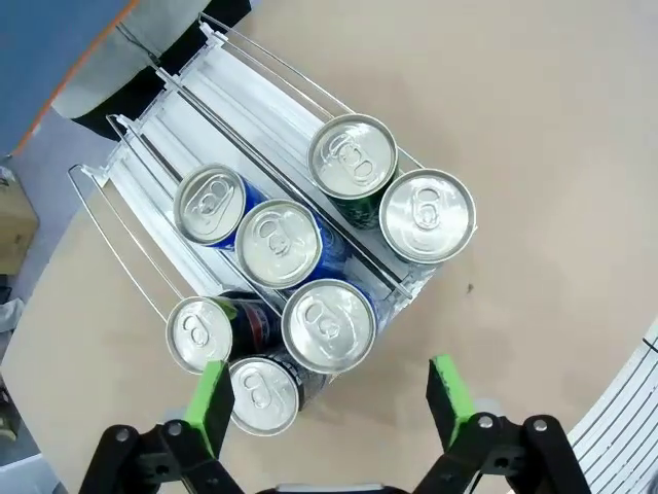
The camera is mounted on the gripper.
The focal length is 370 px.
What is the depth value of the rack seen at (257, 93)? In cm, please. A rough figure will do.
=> 37 cm.
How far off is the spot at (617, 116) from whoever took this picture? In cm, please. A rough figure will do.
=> Roughly 30 cm from the viewpoint.
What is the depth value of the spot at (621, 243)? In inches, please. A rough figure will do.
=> Roughly 11 in from the viewpoint.
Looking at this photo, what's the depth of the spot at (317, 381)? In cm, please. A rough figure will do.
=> Maybe 26 cm.
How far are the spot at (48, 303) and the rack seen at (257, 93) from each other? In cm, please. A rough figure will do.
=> Around 41 cm.
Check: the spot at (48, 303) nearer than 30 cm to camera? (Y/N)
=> N.
